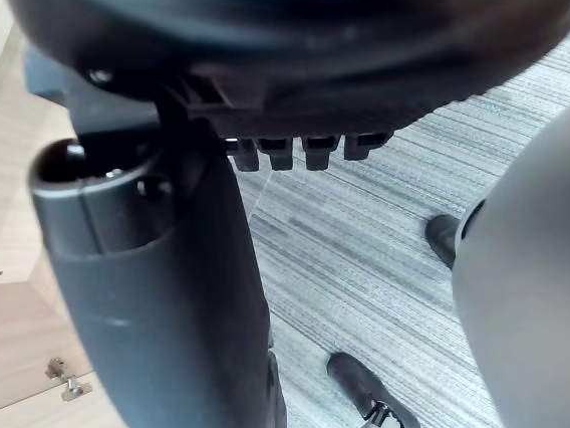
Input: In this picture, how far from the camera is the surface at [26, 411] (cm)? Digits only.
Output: 51.7
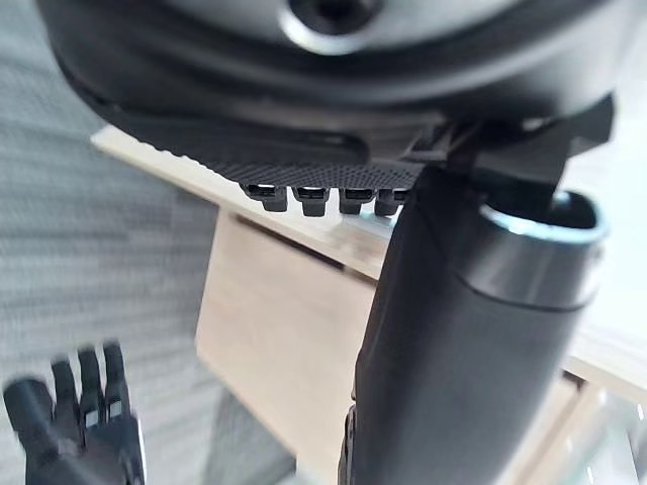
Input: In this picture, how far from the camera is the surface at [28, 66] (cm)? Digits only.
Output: 47.2
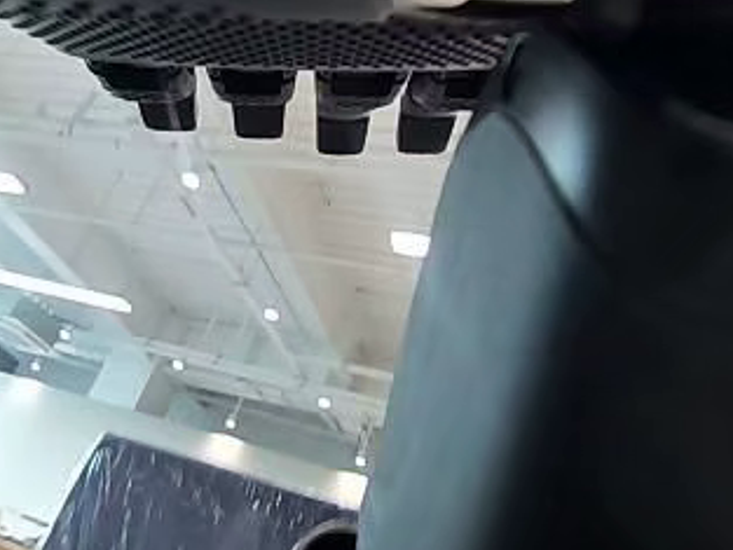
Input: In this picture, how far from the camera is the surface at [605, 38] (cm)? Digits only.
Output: 5.1
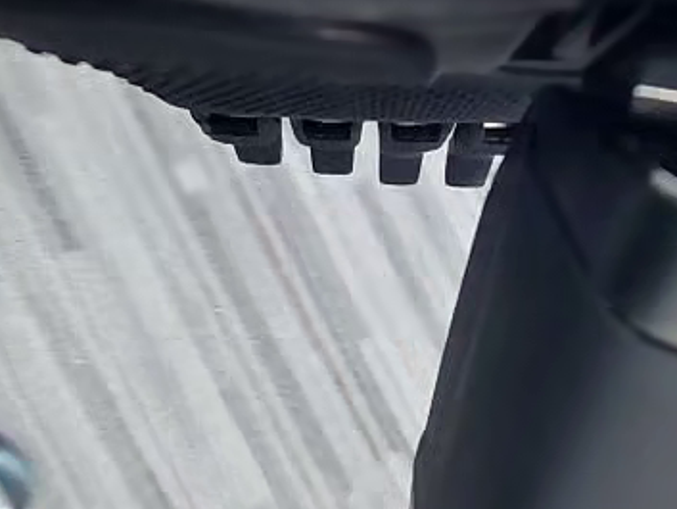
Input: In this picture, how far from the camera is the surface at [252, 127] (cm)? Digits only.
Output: 12.0
